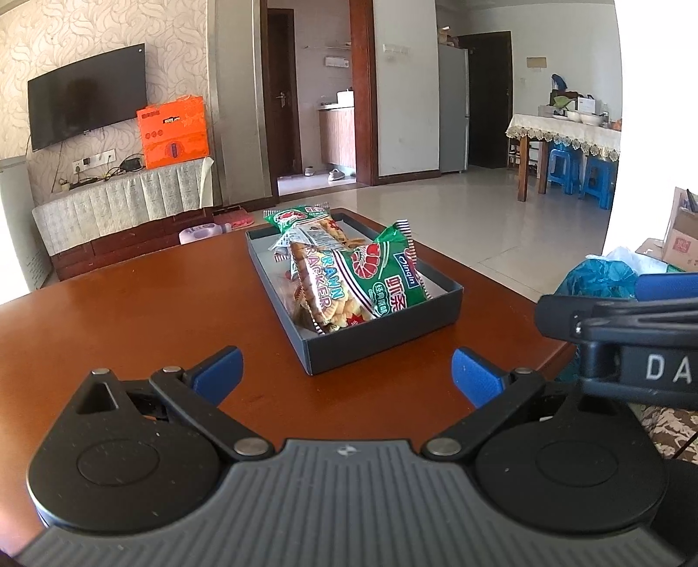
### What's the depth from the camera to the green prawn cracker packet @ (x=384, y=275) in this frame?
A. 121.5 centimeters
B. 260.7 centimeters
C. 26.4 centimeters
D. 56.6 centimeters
C. 26.4 centimeters

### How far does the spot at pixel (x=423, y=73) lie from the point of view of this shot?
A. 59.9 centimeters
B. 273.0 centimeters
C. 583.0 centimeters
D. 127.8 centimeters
B. 273.0 centimeters

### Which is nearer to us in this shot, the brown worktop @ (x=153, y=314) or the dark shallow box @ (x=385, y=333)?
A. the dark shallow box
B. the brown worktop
A. the dark shallow box

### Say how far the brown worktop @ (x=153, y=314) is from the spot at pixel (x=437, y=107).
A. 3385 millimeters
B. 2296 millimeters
A. 3385 millimeters

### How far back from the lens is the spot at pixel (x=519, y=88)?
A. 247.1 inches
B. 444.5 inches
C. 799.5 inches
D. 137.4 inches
D. 137.4 inches

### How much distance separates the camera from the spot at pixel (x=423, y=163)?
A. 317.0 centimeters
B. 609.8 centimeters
A. 317.0 centimeters

